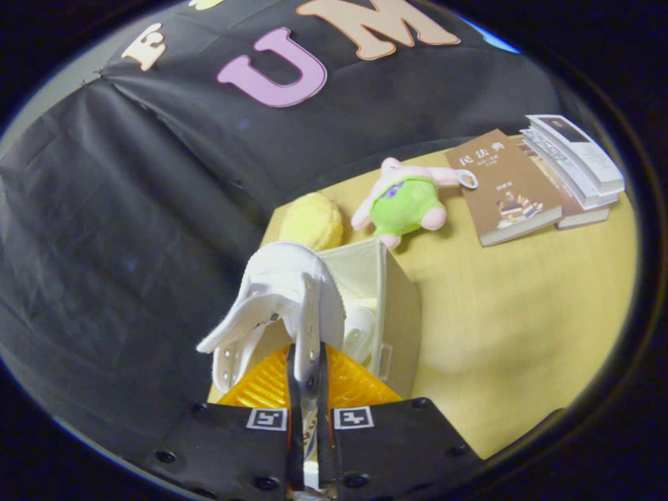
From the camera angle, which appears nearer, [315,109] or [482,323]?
[482,323]

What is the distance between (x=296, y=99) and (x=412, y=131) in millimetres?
389

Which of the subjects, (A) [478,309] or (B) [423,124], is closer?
(A) [478,309]

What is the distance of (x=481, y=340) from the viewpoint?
254mm

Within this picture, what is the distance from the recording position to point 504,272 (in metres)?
0.291

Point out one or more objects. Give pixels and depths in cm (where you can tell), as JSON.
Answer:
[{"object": "yellow round plush", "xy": [312, 221], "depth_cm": 49.9}, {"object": "brown book", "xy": [506, 188]}, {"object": "beige fabric storage box", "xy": [398, 306], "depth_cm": 23.7}, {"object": "yellow table", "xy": [520, 313]}, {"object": "white shoe", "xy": [283, 292]}]

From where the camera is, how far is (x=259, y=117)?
643mm

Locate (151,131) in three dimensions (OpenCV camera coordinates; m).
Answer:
(-0.723, -0.586, 0.578)

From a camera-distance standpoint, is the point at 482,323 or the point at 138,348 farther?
the point at 138,348

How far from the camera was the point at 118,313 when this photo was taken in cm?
44.9

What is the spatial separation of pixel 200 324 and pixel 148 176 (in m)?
0.674

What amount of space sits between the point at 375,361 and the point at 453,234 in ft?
1.029

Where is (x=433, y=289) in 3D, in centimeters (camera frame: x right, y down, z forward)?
(16.5, 7.1, 34.5)

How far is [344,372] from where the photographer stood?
0.104 m

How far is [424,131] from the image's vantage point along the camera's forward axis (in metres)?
0.606

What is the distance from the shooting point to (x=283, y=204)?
1007 millimetres

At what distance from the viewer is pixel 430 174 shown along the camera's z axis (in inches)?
14.60

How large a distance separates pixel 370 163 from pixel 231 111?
1.831 feet
